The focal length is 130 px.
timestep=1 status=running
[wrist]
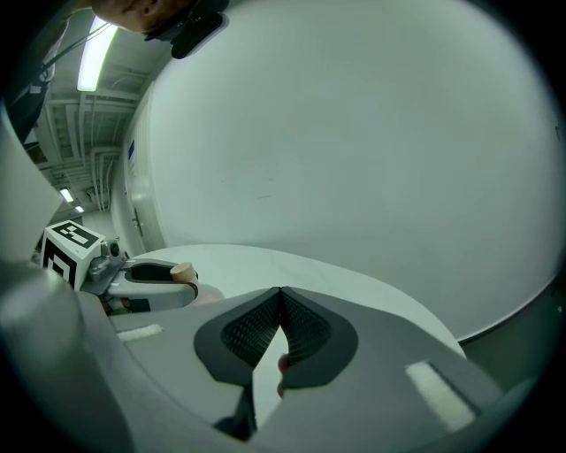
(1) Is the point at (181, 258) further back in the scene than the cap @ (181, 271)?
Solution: Yes.
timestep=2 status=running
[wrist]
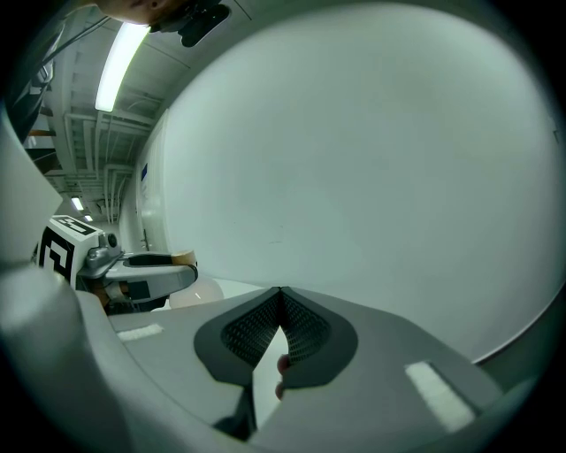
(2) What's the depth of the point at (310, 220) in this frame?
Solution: Estimated at 36.6 centimeters.
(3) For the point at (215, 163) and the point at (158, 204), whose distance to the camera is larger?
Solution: The point at (158, 204) is farther.
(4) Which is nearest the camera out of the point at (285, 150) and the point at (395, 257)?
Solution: The point at (395, 257).
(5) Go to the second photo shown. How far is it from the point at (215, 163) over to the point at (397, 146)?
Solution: Somewhere around 62.3 centimeters.
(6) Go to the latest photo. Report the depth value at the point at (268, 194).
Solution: Its depth is about 41.1 centimeters.
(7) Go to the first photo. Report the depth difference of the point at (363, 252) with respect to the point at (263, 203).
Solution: Looks like -7.7 centimeters.
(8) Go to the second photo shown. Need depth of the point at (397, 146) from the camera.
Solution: Approximately 24.5 centimeters.
